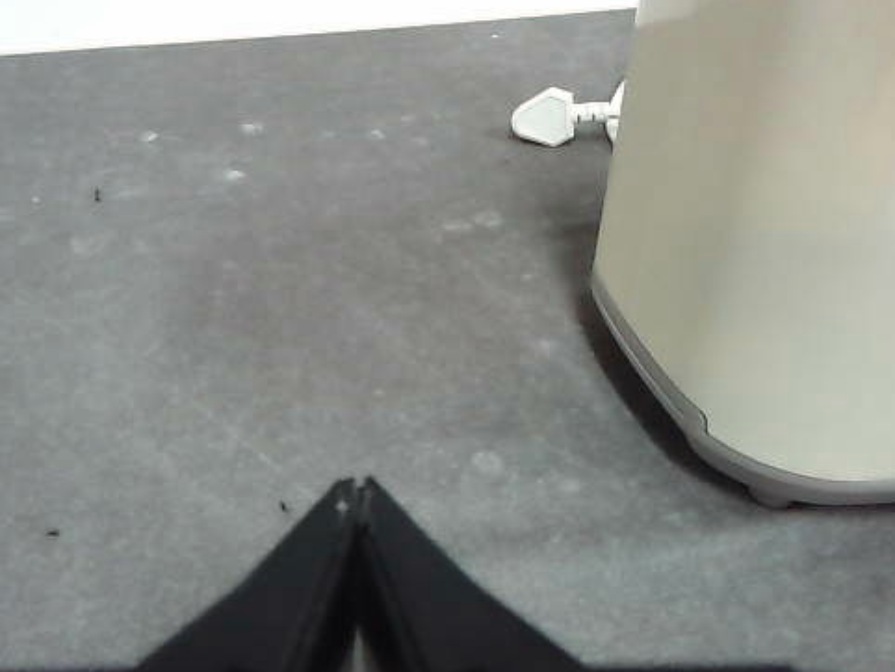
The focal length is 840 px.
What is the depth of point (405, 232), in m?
0.426
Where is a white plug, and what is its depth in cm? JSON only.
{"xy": [550, 116], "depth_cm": 51.1}
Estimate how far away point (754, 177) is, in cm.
22.4
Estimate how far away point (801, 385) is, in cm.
23.6
